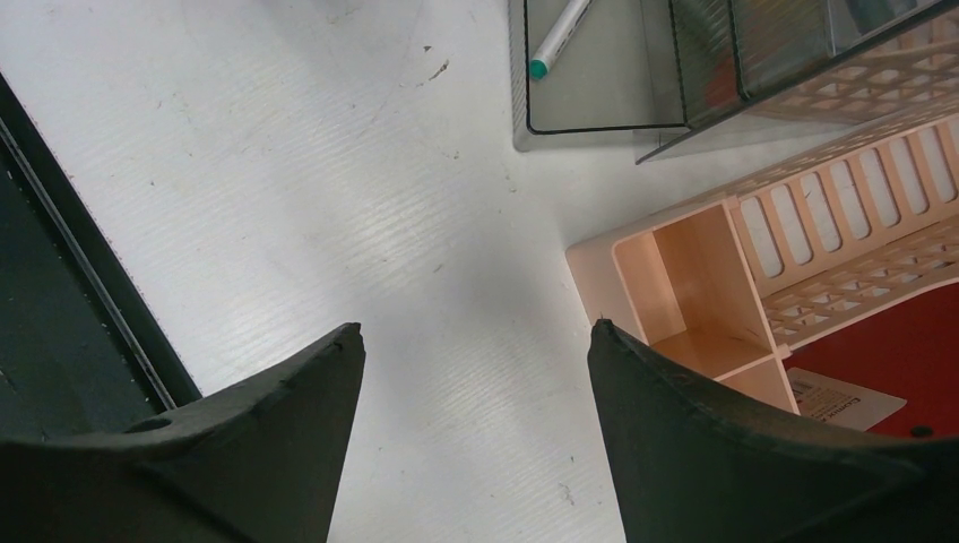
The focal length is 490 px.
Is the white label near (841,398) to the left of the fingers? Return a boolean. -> false
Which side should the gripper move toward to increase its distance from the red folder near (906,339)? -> left
